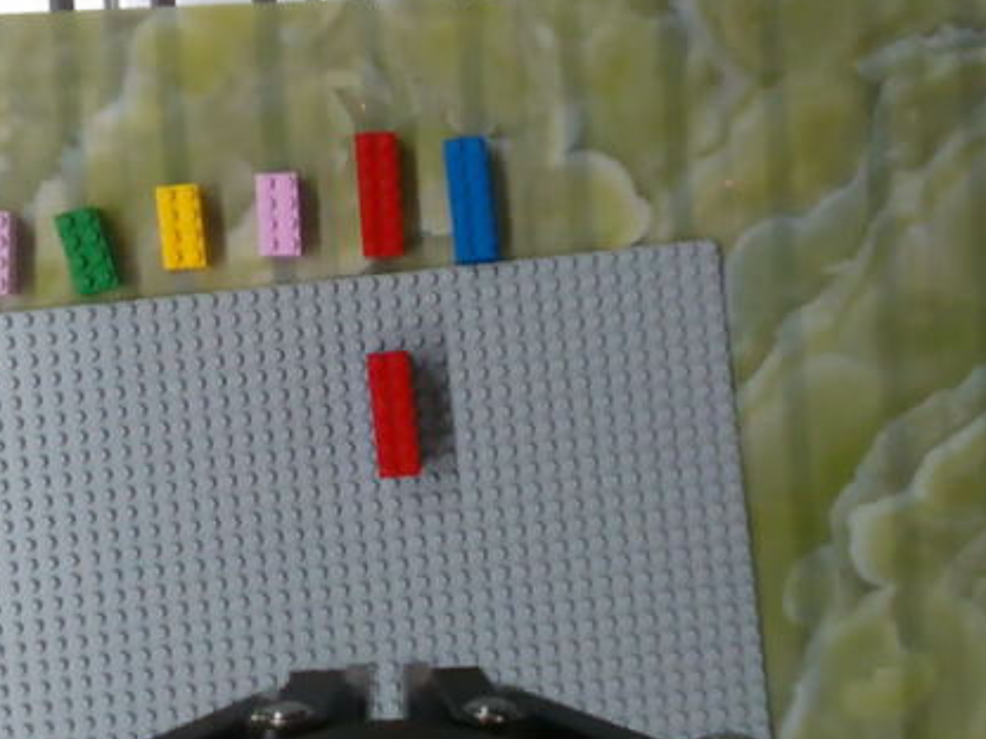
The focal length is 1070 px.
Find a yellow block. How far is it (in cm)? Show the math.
Location: (178, 200)
Endpoints: (177, 185), (186, 267)
Apparent span = √((186 − 177)² + (267 − 185)²) = 82 px
Real span ≈ 3.2 cm
Depth = focal length × real span ÷ apparent span = 1070 × 3.2 ÷ 82 = 41.8 cm
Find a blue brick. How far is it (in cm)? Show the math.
Location: (475, 221)
Endpoints: (464, 137), (478, 262)
Apparent span = √((478 − 464)² + (262 − 137)²) = 126 px
Real span ≈ 4.9 cm
Depth = focal length × real span ÷ apparent span = 1070 × 4.9 ÷ 126 = 41.6 cm
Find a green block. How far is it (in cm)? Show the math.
Location: (79, 223)
Endpoints: (75, 212), (99, 291)
Apparent span = √((99 − 75)² + (291 − 212)²) = 83 px
Real span ≈ 3.2 cm
Depth = focal length × real span ÷ apparent span = 1070 × 3.2 ÷ 83 = 41.3 cm
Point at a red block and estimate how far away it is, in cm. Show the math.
Location: (389, 365)
Endpoints: (388, 354), (400, 476)
Apparent span = √((400 − 388)² + (476 − 354)²) = 123 px
Real span ≈ 4.7 cm
Depth = focal length × real span ÷ apparent span = 1070 × 4.7 ÷ 123 = 40.9 cm
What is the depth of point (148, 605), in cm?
41.9
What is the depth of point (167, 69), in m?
0.424
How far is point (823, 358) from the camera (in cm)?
43.1
